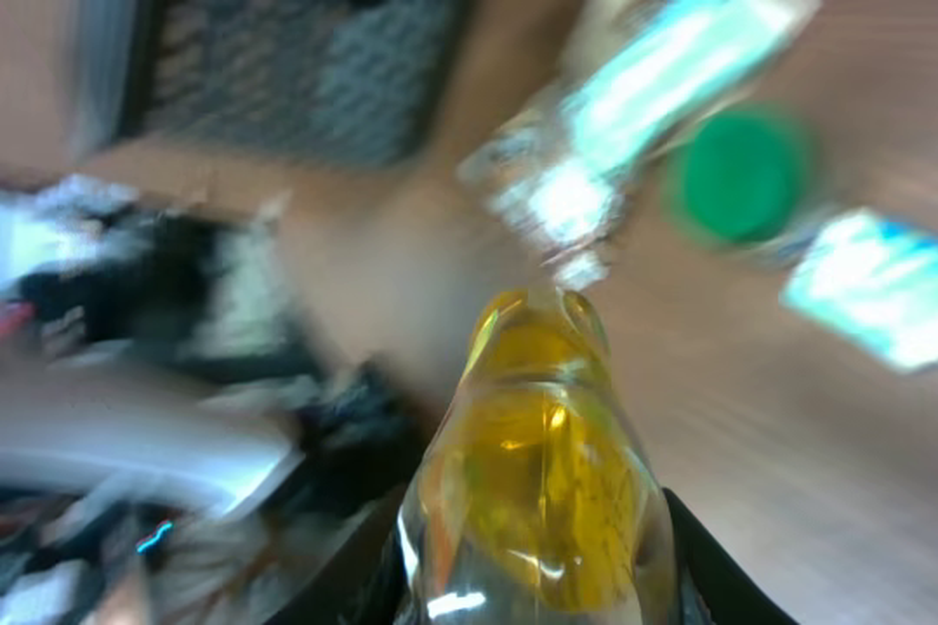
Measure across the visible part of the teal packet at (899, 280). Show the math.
Actual span ≈ 6.5 cm
Opposite edges: (862, 345), (926, 234)
Span in the image = sqrt((926 - 862)^2 + (345 - 234)^2) = 128 px
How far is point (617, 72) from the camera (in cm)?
36.8
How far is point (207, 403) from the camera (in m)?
0.392
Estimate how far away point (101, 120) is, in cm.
38.9
